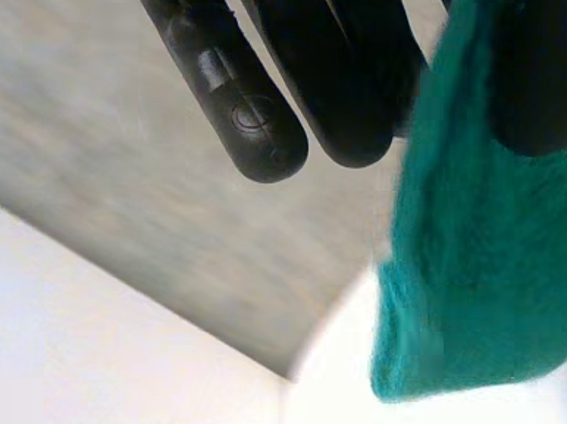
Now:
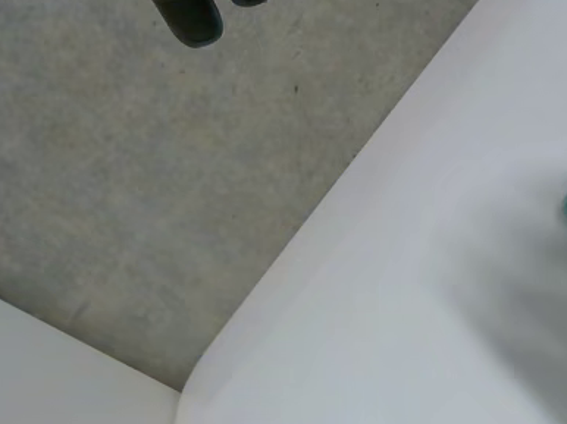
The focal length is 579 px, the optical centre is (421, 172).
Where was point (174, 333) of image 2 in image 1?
[279, 321]
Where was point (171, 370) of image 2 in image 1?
[276, 357]
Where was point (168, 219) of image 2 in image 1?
[278, 206]
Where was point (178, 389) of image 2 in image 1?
[283, 376]
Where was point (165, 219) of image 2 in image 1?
[275, 206]
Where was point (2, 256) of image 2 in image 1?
[121, 238]
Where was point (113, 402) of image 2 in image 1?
[227, 388]
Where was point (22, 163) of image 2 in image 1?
[142, 147]
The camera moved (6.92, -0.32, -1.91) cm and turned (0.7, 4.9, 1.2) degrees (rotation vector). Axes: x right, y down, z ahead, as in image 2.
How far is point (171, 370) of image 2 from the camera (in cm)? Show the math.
Match in image 1: (276, 357)
Lens distortion: small
With the camera's turn undone = (276, 357) rotated by (-0.7, -4.9, -1.2) degrees = (226, 373)
Disparity in x = 226 - 171 = 55 px
Pixels from centre = 226 - 421 = -195 px
Depth = (focal length * move right - pixels from centre * move ahead) / disparity = (579 * 6.92 - (-195) * (-1.91)) / 55 = (4006.68 - 372.45) / 55 = 3634.23 / 55 = 66.1 cm
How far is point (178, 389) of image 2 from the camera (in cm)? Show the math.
Match in image 1: (283, 376)
Lens distortion: small
With the camera's turn undone = (283, 376) rotated by (-0.7, -4.9, -1.2) degrees = (233, 393)
Disparity in x = 233 - 178 = 55 px
Pixels from centre = 233 - 421 = -188 px
Depth = (focal length * move right - pixels from centre * move ahead) / disparity = (579 * 6.92 - (-188) * (-1.91)) / 55 = (4006.68 - 359.08) / 55 = 3647.6 / 55 = 66.3 cm
